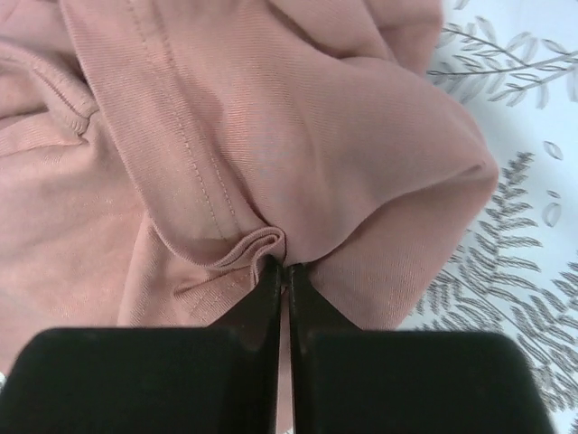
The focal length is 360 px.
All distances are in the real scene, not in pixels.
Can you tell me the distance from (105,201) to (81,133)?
1.00 inches

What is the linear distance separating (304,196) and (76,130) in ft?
0.257

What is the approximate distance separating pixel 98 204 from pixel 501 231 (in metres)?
0.149

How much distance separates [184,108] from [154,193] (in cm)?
2.8

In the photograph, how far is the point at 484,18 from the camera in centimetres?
11.2

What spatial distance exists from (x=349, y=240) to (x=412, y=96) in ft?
0.163

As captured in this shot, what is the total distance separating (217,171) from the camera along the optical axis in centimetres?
11.2

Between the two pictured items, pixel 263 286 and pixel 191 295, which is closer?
pixel 263 286

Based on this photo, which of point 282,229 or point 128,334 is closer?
point 128,334

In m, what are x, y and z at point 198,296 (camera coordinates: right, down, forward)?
(-0.034, 0.028, 0.134)

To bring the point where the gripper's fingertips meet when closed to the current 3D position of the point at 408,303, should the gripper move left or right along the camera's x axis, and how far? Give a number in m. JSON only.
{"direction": "right", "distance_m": 0.042}

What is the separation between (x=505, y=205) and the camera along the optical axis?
0.415 feet

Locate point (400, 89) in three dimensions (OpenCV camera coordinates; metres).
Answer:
(0.032, -0.038, 0.103)

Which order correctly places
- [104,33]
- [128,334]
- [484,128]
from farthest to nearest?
[484,128] > [104,33] > [128,334]

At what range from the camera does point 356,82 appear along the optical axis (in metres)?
0.102

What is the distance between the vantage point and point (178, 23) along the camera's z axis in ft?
0.330

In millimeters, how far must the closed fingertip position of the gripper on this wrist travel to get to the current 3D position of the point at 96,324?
85

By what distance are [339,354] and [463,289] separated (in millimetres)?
126

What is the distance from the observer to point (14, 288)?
0.143 m

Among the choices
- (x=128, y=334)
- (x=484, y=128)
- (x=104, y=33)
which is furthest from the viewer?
(x=484, y=128)

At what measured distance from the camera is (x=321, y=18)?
101 mm

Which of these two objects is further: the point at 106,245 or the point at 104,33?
the point at 106,245

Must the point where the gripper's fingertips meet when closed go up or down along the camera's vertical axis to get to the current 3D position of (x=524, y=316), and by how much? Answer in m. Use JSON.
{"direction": "down", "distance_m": 0.018}

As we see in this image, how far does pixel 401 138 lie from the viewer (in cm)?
10.4

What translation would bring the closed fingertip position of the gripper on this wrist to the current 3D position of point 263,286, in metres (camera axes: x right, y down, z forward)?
(-0.007, 0.001, -0.039)

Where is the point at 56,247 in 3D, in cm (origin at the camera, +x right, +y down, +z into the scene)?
(-9.0, 1.0, 13.6)

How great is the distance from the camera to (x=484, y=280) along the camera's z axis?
0.136m
